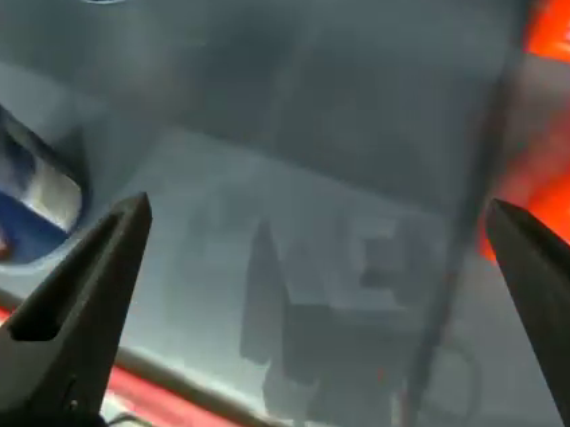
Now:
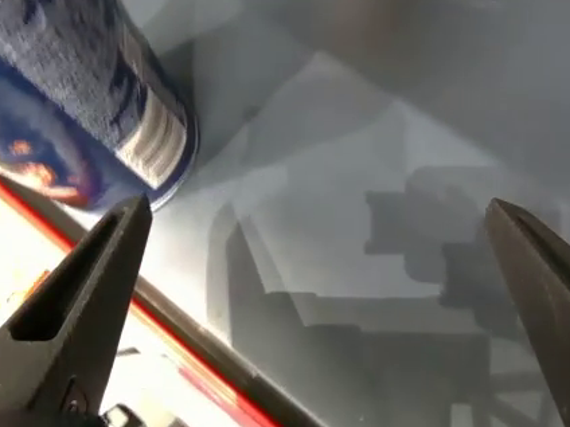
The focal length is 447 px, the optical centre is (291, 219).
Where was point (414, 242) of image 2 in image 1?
[170, 207]
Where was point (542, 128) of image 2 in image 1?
[252, 113]
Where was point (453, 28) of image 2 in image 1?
[186, 62]
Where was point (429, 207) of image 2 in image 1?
[178, 182]
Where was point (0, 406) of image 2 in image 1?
on the gripper
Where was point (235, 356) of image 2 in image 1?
hidden
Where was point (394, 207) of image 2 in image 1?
[154, 187]
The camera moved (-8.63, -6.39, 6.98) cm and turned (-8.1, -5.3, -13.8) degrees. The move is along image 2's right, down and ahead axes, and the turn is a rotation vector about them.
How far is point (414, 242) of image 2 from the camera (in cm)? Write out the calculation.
Match in image 1: (170, 207)
Lens distortion: small
With the camera's turn undone = (170, 207) rotated by (8.1, 5.3, 13.8) degrees = (225, 121)
Shift in x = 225 - 414 = -189 px
Pixels from centre = 225 - 291 = -66 px
Depth = (focal length * move right - pixels from centre * move ahead) / shift = (447 * (-8.63) - (-66) * 6.98) / (-189) = (-3857.61 - (-460.68)) / (-189) = -3396.93 / (-189) = 18.0 cm
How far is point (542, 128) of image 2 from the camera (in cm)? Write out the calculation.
Match in image 1: (252, 113)
Lens distortion: small
With the camera's turn undone = (252, 113) rotated by (8.1, 5.3, 13.8) degrees = (328, 43)
Shift in x = 328 - 542 = -214 px
Pixels from centre = 328 - 291 = 37 px
Depth = (focal length * move right - pixels from centre * move ahead) / shift = (447 * (-8.63) - 37 * 6.98) / (-214) = (-3857.61 - 258.26) / (-214) = -4115.87 / (-214) = 19.2 cm
